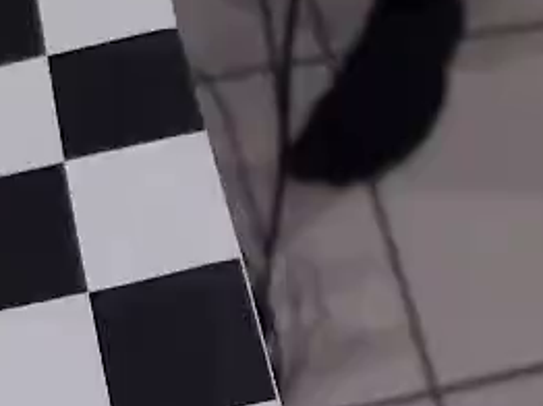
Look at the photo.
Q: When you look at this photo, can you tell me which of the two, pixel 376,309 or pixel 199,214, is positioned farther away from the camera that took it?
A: Pixel 376,309 sits farther back.
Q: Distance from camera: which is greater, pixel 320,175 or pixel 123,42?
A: My answer is pixel 320,175.
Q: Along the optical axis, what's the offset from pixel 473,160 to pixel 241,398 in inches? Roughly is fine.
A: -34 in.
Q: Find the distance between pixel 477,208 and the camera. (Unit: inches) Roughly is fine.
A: Pixel 477,208 sits about 38 in away.
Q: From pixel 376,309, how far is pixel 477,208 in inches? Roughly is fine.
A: Roughly 5 in.
